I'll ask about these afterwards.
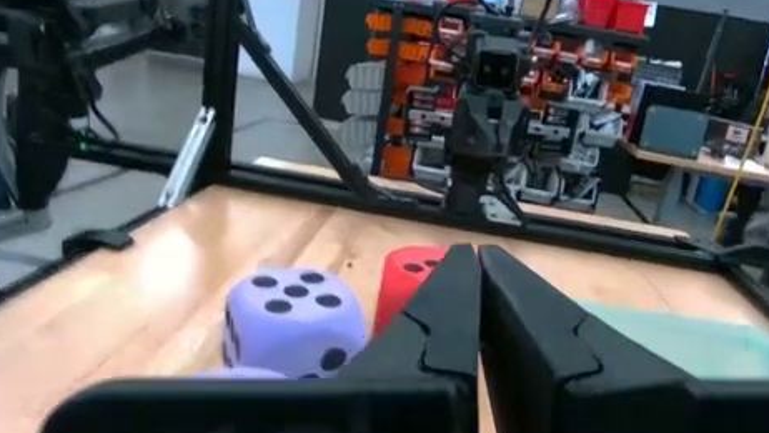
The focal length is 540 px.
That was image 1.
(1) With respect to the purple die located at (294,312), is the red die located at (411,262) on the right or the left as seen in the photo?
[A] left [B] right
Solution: [B]
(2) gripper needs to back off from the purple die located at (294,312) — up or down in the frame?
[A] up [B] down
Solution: [A]
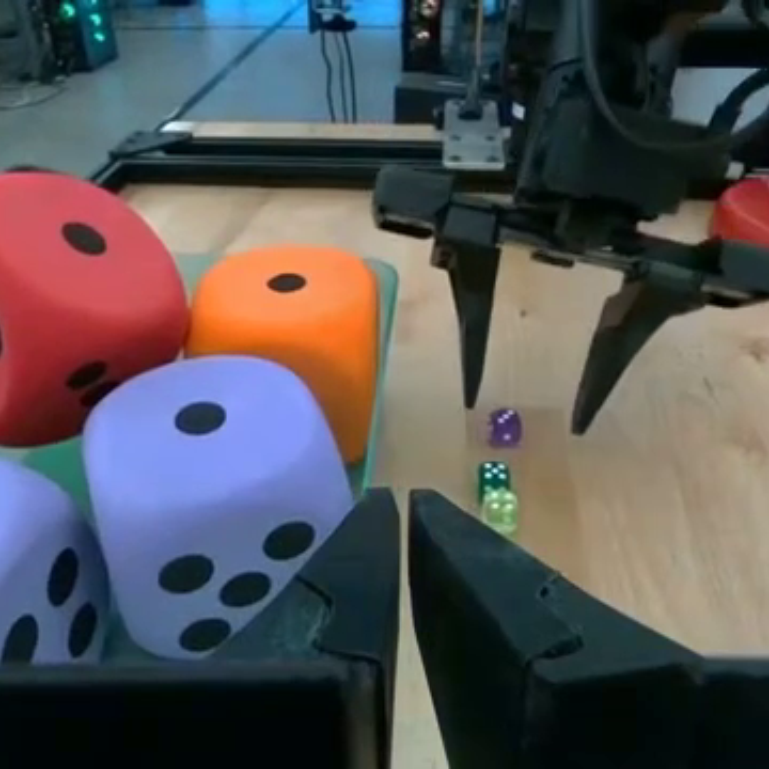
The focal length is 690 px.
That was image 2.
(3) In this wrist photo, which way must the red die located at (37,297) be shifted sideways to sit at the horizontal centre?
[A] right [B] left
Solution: [A]
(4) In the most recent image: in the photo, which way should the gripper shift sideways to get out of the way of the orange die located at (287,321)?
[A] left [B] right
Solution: [B]
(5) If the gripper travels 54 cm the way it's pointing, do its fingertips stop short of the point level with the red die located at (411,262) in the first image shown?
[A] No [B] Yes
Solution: [A]
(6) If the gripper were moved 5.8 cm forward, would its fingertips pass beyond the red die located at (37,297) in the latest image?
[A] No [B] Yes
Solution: [A]
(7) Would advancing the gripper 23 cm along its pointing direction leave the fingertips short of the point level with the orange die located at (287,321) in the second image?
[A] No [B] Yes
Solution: [A]
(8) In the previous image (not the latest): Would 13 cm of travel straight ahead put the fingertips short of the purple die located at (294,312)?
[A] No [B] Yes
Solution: [B]
